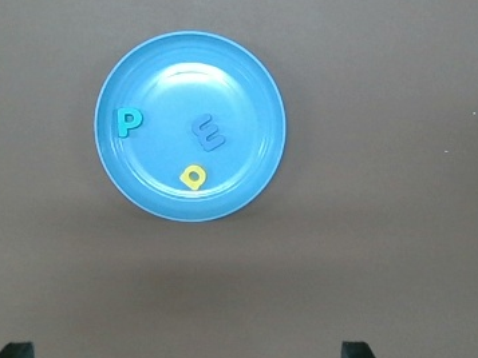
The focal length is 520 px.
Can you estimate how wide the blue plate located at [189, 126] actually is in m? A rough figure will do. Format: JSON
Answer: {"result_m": 0.20}
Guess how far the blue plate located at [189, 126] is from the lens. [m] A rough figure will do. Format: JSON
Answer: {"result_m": 0.55}
